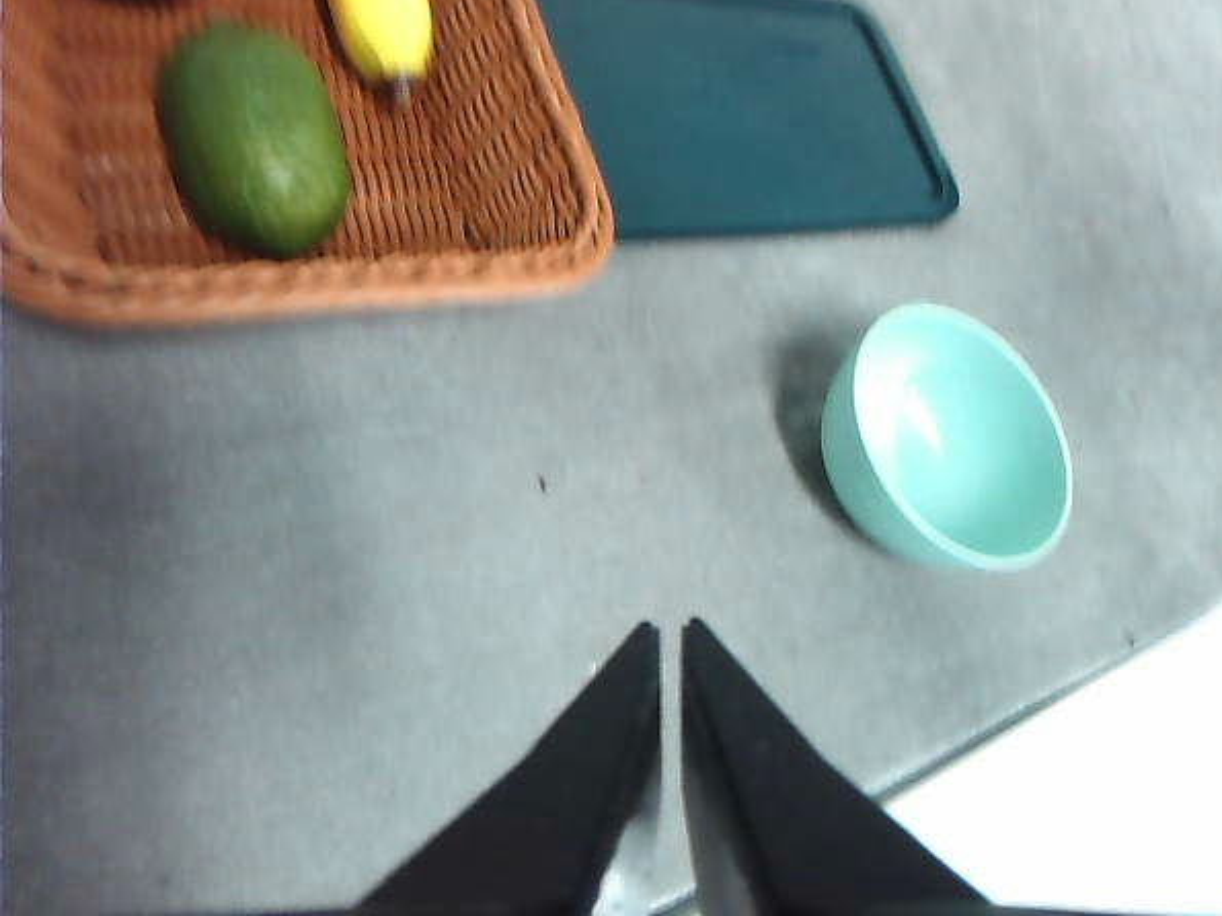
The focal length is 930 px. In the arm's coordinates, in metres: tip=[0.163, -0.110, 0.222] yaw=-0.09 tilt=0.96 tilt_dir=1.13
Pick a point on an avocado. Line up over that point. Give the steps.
Avocado: at (257, 138)
Going straight down, the gripper lands at: (383, 827)
Gap right in the image ≈ -0.079 m
Gap up in the image ≈ 0.186 m
Image right, in the arm's axes = (cos(yaw), sin(yaw)) = (cos(-0.09), sin(-0.09)) = (0.996, -0.090)
Image up, in the arm's axes = (-sin(yaw), cos(yaw)) = (0.090, 0.996)
Move = gap right * image right + gap up * image up = -0.079 * (0.996, -0.090) + 0.186 * (0.090, 0.996) = (-0.062, 0.192) m
Goal = tip + move = (0.163, -0.110) + (-0.062, 0.192) = (0.101, 0.082) m
Length of the move = sqrt((-0.062)^2 + 0.192^2) = 0.202 m
Lined up before the move (within 0.02 m)? 0.202 >= 0.02, so no
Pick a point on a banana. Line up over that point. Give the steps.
Banana: at (376, 3)
Going straight down, the gripper lands at: (383, 827)
Gap right in the image ≈ -0.055 m
Gap up in the image ≈ 0.276 m
Image right, in the arm's axes = (cos(yaw), sin(yaw)) = (cos(-0.09), sin(-0.09)) = (0.996, -0.090)
Image up, in the arm's axes = (-sin(yaw), cos(yaw)) = (0.090, 0.996)
Move = gap right * image right + gap up * image up = -0.055 * (0.996, -0.090) + 0.276 * (0.090, 0.996) = (-0.030, 0.280) m
Goal = tip + move = (0.163, -0.110) + (-0.030, 0.280) = (0.133, 0.170) m
Length of the move = sqrt((-0.030)^2 + 0.280^2) = 0.282 m
Lined up before the move (within 0.02 m)? 0.282 >= 0.02, so no
